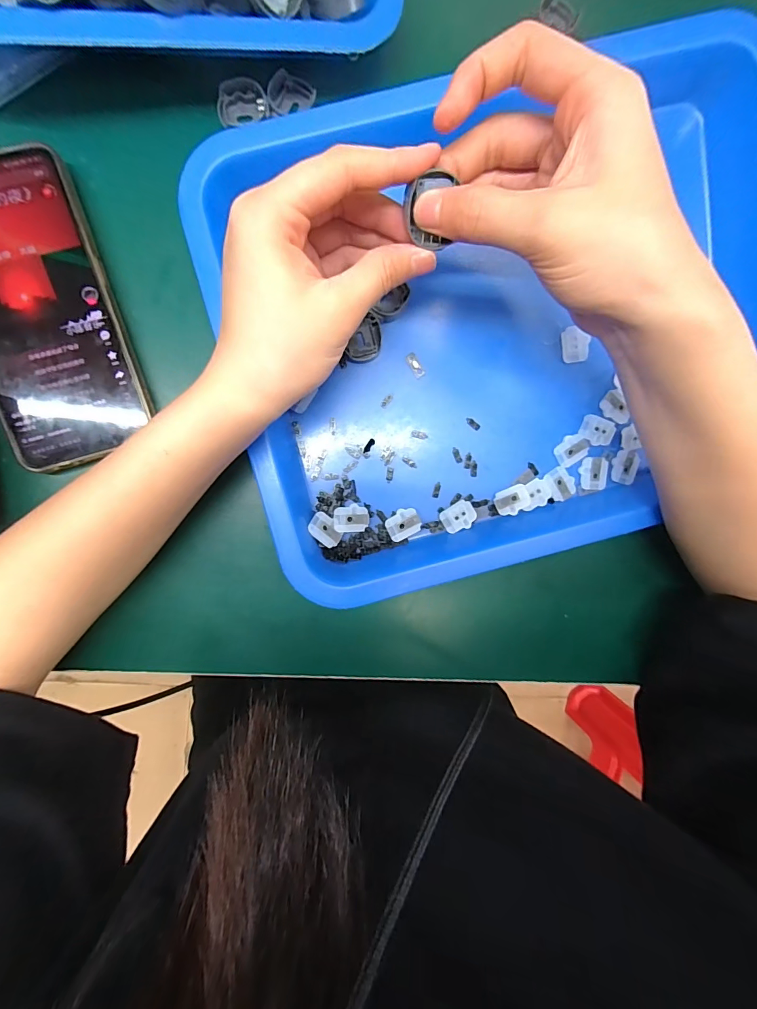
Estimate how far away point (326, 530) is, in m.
0.247
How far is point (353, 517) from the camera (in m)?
0.252
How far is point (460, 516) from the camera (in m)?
0.258
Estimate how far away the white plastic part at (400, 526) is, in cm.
25.9
